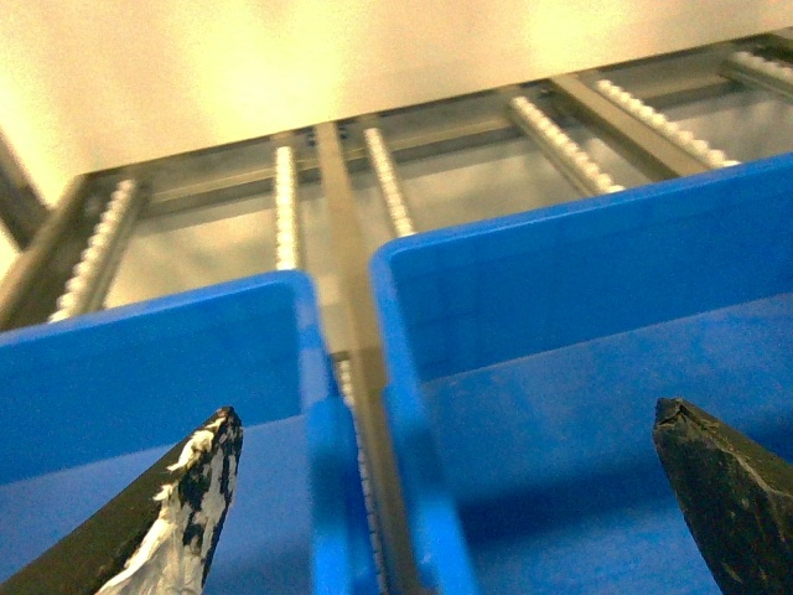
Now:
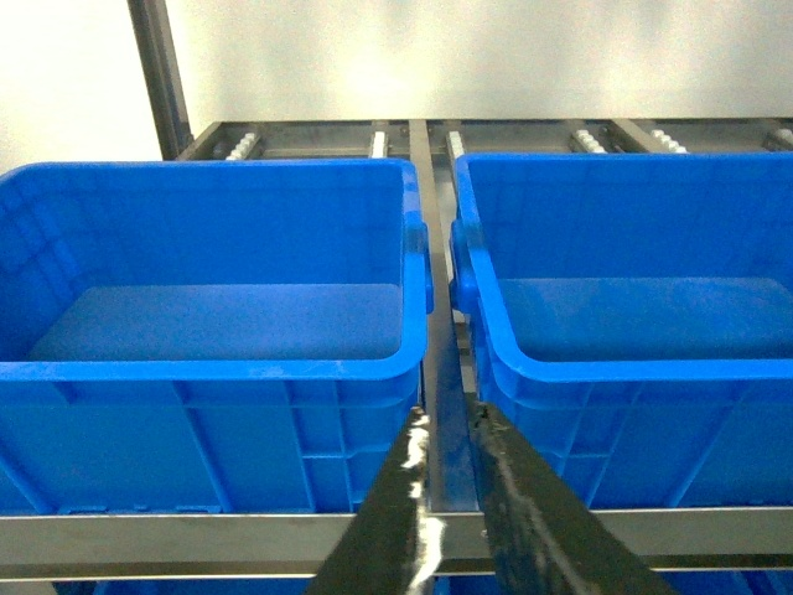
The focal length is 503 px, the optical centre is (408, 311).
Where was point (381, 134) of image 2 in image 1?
[284, 150]
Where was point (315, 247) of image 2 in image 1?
[209, 396]
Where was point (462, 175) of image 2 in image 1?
[383, 294]
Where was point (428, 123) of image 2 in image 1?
[338, 125]
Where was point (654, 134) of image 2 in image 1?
[601, 86]
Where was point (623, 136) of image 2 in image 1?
[567, 96]
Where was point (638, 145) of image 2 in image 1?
[589, 109]
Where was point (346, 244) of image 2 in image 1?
[250, 384]
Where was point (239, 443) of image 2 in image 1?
out of view
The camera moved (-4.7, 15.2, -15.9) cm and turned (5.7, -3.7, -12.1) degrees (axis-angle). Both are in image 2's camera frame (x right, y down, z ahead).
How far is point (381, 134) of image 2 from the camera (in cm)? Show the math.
Same point in image 1: (284, 150)
Lens distortion: small
Without the rotation = (284, 150) rotated by (-5.7, 3.7, 12.1) degrees = (350, 187)
Parallax in y = 187 - 134 = 53 px
Pixels from centre = 187 - 311 = -124 px
Depth = (focal length * move down - pixels from centre * move ahead) / parallax = (503 * 15.2 - (-124) * (-15.9)) / 53 = (7645.6 - 1971.6) / 53 = 5674 / 53 = 107.1 cm
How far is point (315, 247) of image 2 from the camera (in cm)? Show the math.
Same point in image 1: (209, 396)
Lens distortion: small
Without the rotation = (209, 396) rotated by (-5.7, 3.7, 12.1) degrees = (224, 405)
Parallax in y = 405 - 247 = 158 px
Pixels from centre = 405 - 311 = 94 px
Depth = (focal length * move down - pixels from centre * move ahead) / parallax = (503 * 15.2 - 94 * (-15.9)) / 158 = (7645.6 - (-1494.6)) / 158 = 9140.2 / 158 = 57.8 cm
